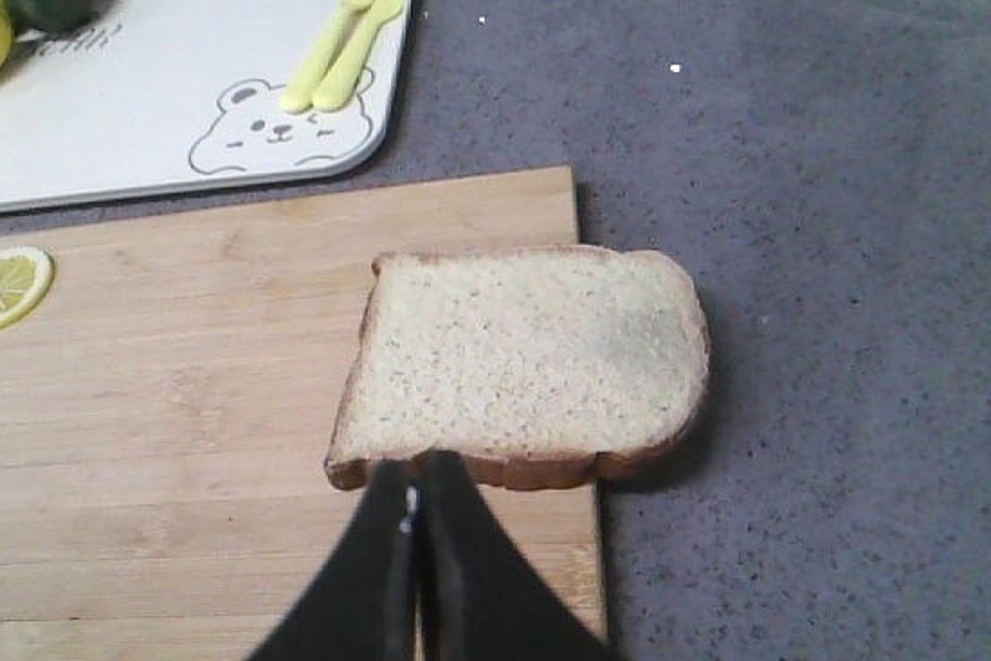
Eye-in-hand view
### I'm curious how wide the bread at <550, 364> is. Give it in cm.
About 13.4 cm

